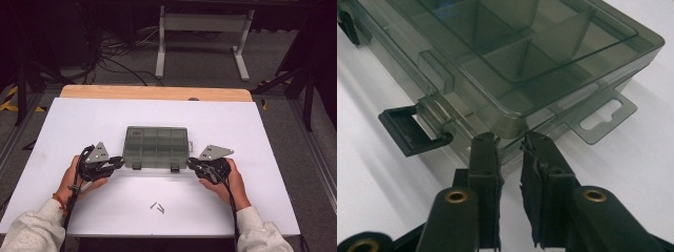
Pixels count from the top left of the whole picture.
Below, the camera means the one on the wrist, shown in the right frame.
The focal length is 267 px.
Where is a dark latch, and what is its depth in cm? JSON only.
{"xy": [413, 134], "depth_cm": 12.4}
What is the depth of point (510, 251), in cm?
12.8
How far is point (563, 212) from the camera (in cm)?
7.6
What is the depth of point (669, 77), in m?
0.215
